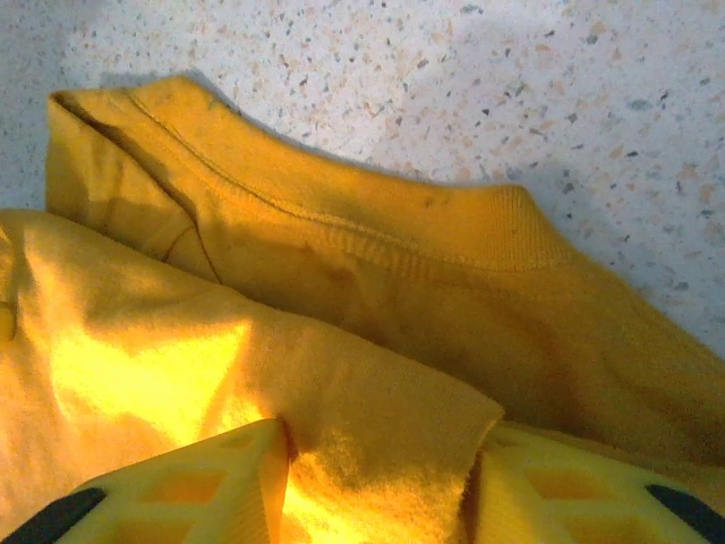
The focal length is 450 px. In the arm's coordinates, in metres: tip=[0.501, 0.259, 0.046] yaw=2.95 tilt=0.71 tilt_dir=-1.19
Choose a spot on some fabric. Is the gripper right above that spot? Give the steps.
Fabric: pixel (378, 311)
Where the gripper would land: (370, 441)
Gap right in the picture: about -0.007 m
Gap up in the picture: about 0.028 m
Picture right, in the arm's axes = (cos(yaw), sin(yaw)) = (cos(2.95), sin(2.95)) = (-0.982, 0.190)
Picture up, in the arm's axes = (-sin(yaw), cos(yaw)) = (-0.190, -0.982)
Move = gap right * picture right + gap up * picture up = -0.007 * (-0.982, 0.190) + 0.028 * (-0.190, -0.982) = (0.002, -0.029) m
Goal = tip + move = (0.501, 0.259) + (0.002, -0.029) = (0.503, 0.230) m
Length of the move = sqrt(0.002^2 + (-0.029)^2) = 0.029 m
Lined up (within 0.02 m)? 0.029 >= 0.02, so no
